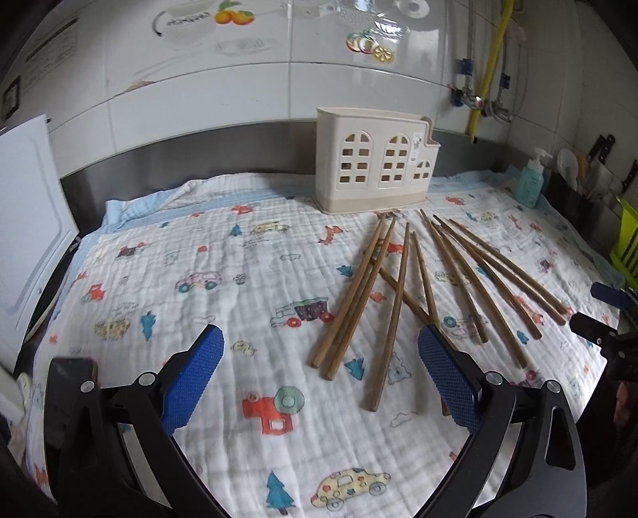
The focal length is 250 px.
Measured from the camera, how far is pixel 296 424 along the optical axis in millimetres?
136

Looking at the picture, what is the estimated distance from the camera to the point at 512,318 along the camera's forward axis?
202 millimetres

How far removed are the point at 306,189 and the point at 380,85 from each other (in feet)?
0.841

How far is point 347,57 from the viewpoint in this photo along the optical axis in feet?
1.073

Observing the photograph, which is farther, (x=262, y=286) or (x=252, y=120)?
(x=252, y=120)

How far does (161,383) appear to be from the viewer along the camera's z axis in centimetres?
6.2

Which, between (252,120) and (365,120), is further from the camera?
(252,120)

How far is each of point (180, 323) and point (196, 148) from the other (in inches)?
11.49

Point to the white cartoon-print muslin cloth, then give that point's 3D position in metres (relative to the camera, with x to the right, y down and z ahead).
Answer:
(223, 303), at (-0.091, 0.042, 0.212)

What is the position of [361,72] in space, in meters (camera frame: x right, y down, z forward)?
(0.073, -0.338, 0.351)

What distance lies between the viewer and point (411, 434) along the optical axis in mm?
129

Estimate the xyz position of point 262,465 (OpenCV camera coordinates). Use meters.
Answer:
(-0.037, 0.131, 0.110)

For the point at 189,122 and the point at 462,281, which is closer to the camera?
the point at 462,281

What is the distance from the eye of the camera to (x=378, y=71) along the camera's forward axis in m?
0.355

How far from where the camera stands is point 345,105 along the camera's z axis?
0.389 m

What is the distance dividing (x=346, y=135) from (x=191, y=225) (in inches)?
9.43

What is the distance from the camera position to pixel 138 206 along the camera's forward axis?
32.4cm

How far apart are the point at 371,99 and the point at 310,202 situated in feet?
0.806
